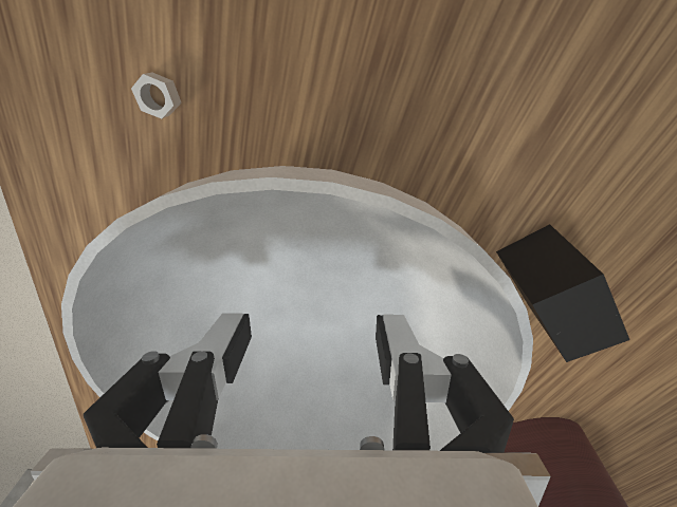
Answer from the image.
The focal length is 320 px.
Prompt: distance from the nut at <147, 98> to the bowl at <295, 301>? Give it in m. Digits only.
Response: 0.110

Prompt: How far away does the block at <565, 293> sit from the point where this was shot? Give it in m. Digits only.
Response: 0.120

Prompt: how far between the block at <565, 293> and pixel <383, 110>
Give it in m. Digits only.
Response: 0.098

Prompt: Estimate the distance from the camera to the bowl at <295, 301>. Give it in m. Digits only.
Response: 0.172

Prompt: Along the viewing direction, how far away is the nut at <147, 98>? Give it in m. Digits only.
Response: 0.118

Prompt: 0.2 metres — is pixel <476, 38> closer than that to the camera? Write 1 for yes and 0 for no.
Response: 1

